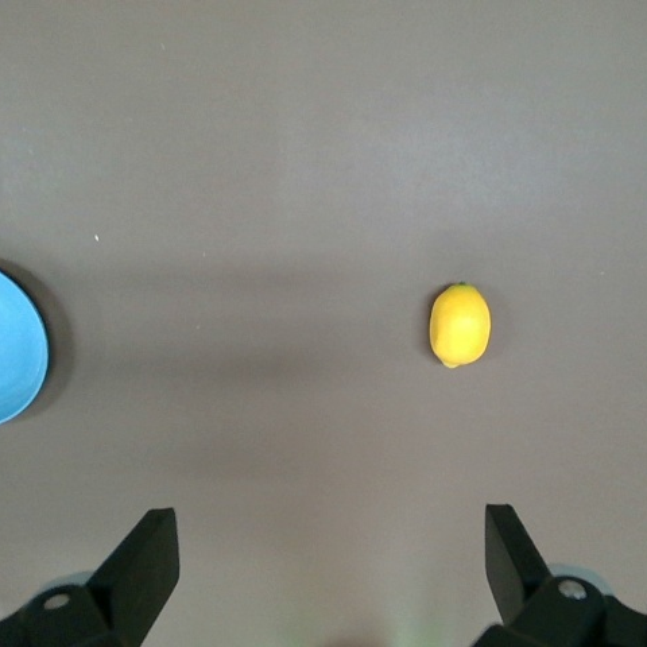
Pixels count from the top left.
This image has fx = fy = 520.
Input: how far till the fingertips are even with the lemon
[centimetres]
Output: 37.4
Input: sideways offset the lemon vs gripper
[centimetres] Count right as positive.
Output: +11.1
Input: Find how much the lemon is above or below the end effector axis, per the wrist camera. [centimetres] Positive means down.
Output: -1.5
